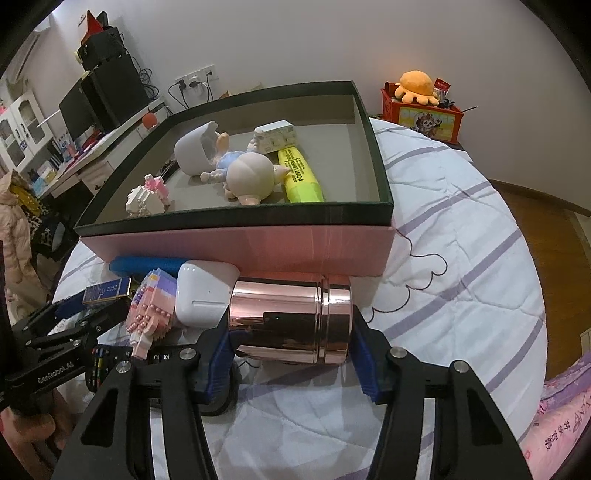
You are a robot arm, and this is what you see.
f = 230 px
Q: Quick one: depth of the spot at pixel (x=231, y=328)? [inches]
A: I'd say 3.7 in.
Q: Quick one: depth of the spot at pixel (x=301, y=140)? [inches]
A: I'd say 9.5 in.
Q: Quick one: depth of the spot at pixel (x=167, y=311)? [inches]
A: I'd say 4.8 in.
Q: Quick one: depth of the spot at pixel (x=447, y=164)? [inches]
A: I'd say 7.1 in.
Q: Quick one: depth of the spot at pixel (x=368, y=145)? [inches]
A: I'd say 5.7 in.
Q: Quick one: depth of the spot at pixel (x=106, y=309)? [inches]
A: I'd say 5.1 in.
